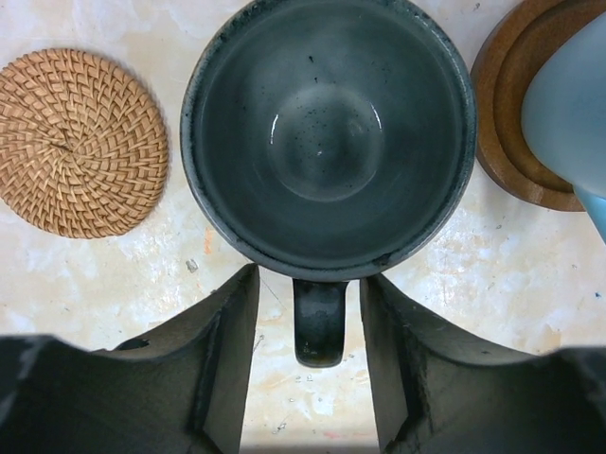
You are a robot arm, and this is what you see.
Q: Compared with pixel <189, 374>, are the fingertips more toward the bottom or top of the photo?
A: top
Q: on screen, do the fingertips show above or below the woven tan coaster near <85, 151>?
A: below
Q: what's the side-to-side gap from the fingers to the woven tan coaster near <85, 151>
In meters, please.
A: 0.117m left
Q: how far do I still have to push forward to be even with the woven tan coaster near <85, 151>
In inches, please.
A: 2.8in
